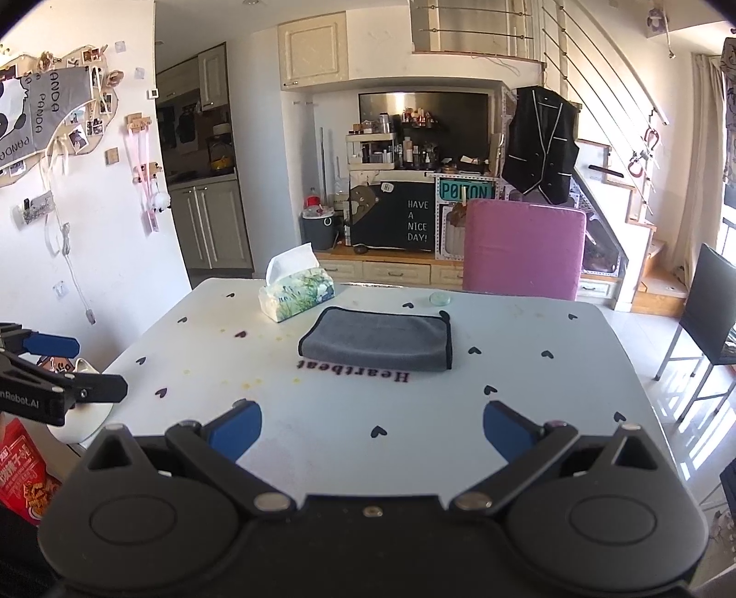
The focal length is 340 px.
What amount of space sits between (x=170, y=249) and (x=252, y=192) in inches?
46.87

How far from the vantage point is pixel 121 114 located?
885 mm

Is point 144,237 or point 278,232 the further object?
point 278,232

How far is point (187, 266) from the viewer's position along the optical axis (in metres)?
2.886

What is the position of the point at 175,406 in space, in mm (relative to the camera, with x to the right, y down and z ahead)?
(-383, 170, 566)

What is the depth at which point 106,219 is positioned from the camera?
969 mm

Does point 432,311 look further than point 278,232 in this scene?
No

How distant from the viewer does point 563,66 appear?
1416 millimetres

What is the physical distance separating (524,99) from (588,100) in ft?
1.491

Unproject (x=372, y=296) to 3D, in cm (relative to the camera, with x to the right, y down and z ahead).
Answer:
(-0.4, -5.8, 90.1)

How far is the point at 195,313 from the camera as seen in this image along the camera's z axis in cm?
86.2

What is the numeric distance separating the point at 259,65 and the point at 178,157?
1.528 metres

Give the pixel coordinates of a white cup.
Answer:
(80,414)

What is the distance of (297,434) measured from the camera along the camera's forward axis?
20.50 inches

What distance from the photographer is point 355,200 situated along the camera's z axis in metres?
2.340

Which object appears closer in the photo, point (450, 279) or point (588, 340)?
point (588, 340)

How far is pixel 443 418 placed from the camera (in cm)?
53.9

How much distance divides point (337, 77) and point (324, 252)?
130.6cm
